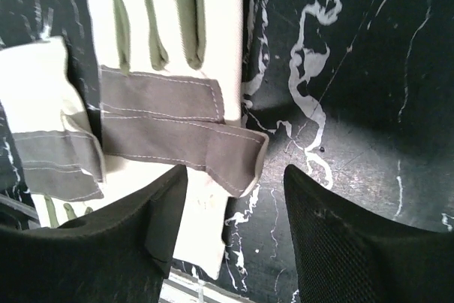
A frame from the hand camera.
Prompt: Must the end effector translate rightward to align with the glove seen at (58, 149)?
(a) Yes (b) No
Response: b

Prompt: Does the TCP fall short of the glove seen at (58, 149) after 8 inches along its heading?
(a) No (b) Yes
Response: a

